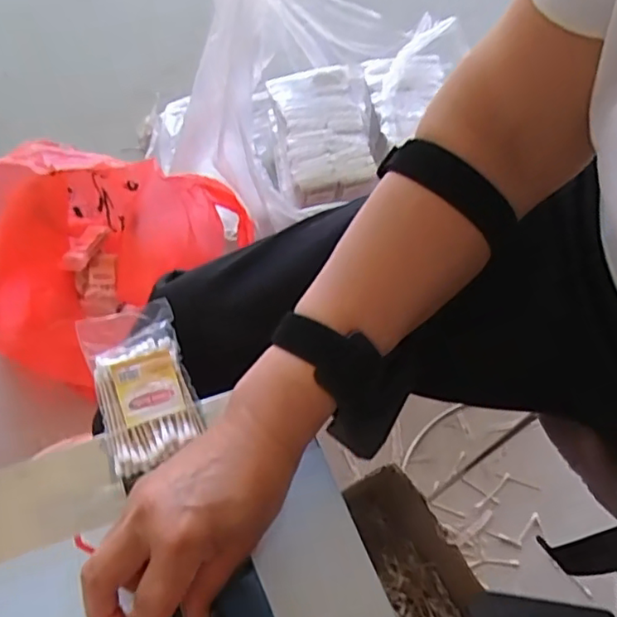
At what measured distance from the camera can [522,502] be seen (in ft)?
2.663

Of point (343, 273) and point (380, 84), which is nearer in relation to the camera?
point (343, 273)

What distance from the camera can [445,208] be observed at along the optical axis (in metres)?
0.311

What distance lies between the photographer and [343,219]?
416 mm

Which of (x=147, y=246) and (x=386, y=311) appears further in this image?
(x=147, y=246)

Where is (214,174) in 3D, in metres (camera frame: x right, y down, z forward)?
(-0.121, -0.169, 0.757)

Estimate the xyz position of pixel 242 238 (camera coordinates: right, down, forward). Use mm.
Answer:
(-86, -90, 764)

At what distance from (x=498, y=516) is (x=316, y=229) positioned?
57.0cm

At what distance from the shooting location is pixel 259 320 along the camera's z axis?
0.391m

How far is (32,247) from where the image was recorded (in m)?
0.855

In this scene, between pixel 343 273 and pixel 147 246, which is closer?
pixel 343 273

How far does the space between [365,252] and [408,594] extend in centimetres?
53.0

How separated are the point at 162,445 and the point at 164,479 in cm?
6.0

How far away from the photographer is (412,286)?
32.2cm

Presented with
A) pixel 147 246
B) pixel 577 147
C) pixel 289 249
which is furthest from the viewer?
pixel 147 246

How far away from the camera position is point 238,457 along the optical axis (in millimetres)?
302

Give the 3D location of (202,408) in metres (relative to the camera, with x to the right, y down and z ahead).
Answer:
(-0.070, 0.066, 0.384)

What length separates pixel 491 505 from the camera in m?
0.809

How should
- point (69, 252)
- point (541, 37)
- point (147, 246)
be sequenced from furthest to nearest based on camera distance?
point (69, 252) → point (147, 246) → point (541, 37)

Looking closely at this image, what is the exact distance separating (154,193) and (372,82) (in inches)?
14.78

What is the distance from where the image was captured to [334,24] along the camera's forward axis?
2.799 ft

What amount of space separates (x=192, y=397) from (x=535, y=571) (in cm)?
59.6

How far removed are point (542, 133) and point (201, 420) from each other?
0.250m
